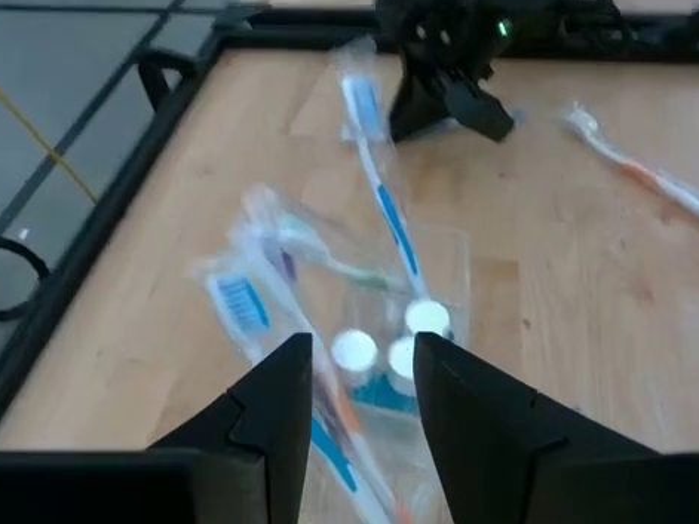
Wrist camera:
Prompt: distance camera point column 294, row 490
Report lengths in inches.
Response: 3.2

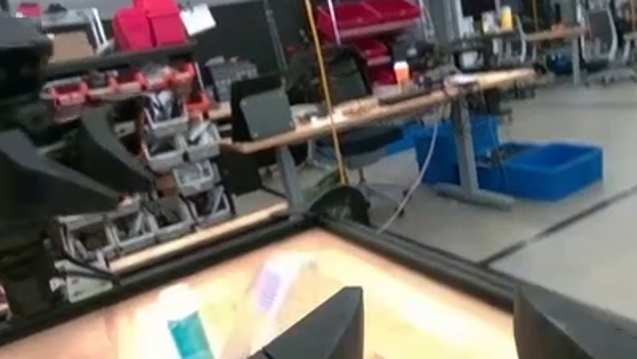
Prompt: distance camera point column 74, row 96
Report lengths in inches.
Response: 81.4

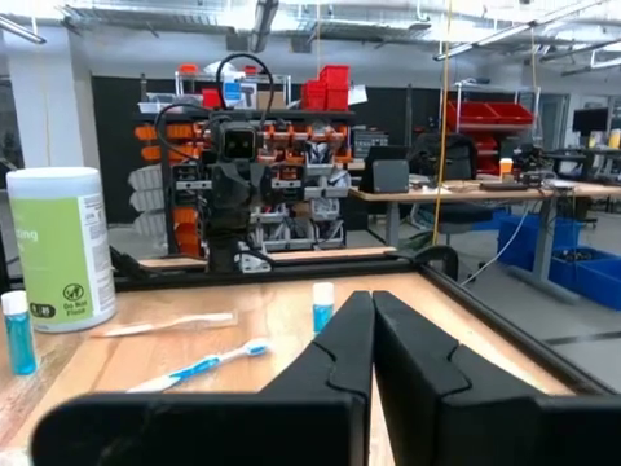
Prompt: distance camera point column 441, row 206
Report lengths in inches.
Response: 109.7

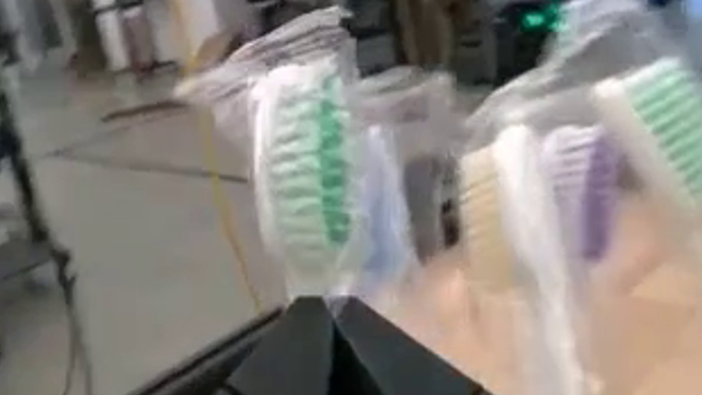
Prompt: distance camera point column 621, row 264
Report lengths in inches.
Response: 17.6

